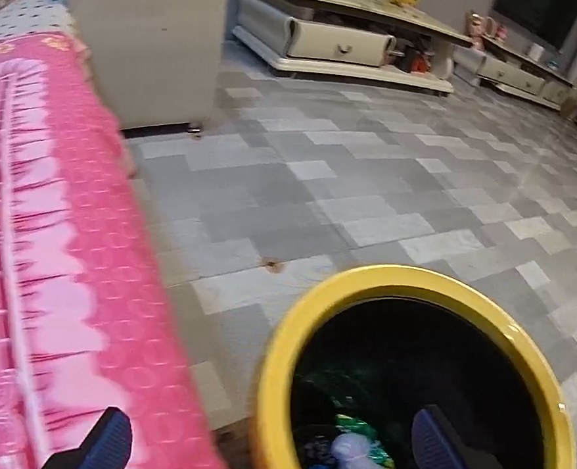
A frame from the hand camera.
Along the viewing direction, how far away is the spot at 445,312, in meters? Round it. The camera is 0.34 m from the spot at 445,312.
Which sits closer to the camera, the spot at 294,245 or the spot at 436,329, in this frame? It looks like the spot at 436,329 is nearer.
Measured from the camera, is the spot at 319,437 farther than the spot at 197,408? Yes.
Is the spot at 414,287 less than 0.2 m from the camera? No.
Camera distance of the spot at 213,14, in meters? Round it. That's 1.06 m.
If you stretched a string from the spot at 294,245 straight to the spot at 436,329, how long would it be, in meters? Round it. About 0.68 m apart.
